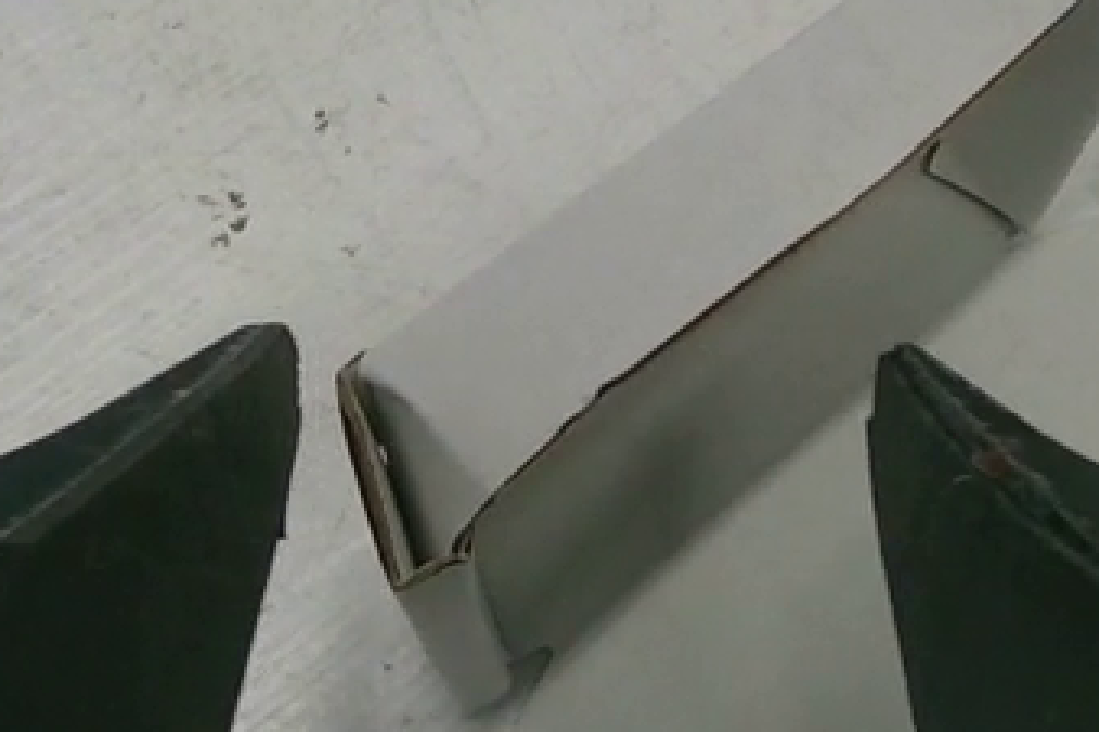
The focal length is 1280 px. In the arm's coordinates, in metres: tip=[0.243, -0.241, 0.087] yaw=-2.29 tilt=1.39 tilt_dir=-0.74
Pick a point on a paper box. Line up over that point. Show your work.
Paper box: pixel (596, 392)
Going straight down, the gripper lands at: (577, 366)
Gap right in the picture ~ 0.001 m
Gap up in the picture ~ -0.006 m
Picture right, in the arm's axes = (cos(yaw), sin(yaw)) = (cos(-2.29), sin(-2.29)) = (-0.659, -0.752)
Picture up, in the arm's axes = (-sin(yaw), cos(yaw)) = (0.752, -0.659)
Move = gap right * picture right + gap up * picture up = 0.001 * (-0.659, -0.752) + (-0.006) * (0.752, -0.659) = (-0.005, 0.003) m
New position = tip + move = (0.243, -0.241) + (-0.005, 0.003) = (0.238, -0.238) m
Distance to move = sqrt((-0.005)**2 + 0.003**2) = 0.006 m
Lined up to begin with (within 0.02 m)? 0.006 < 0.02, so yes
